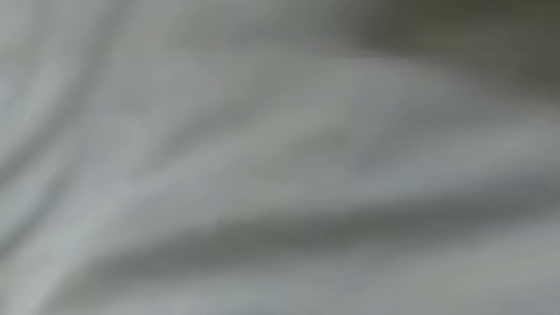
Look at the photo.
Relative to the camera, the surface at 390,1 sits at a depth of 15.5cm.
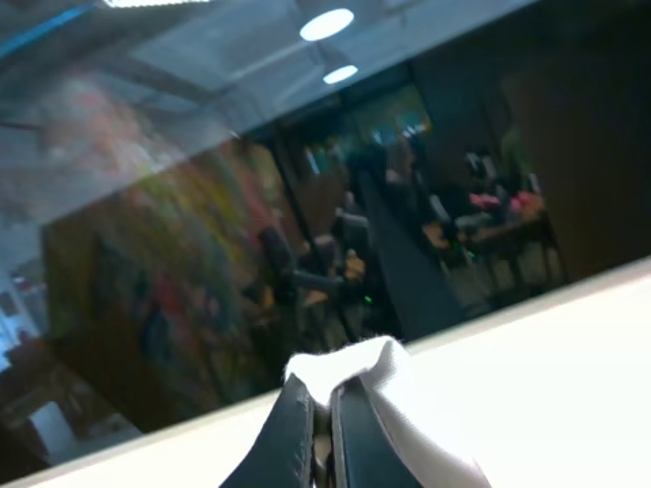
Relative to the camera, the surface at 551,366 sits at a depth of 68.1cm.
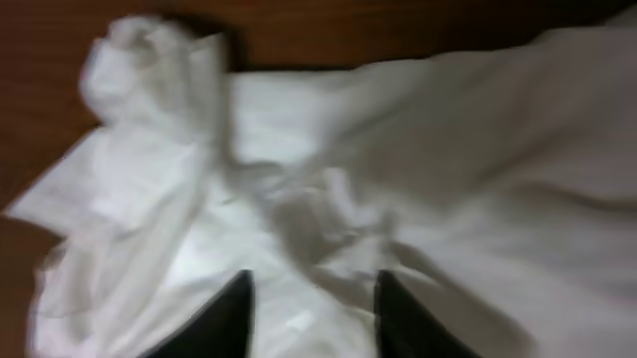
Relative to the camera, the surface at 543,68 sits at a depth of 16.7cm.
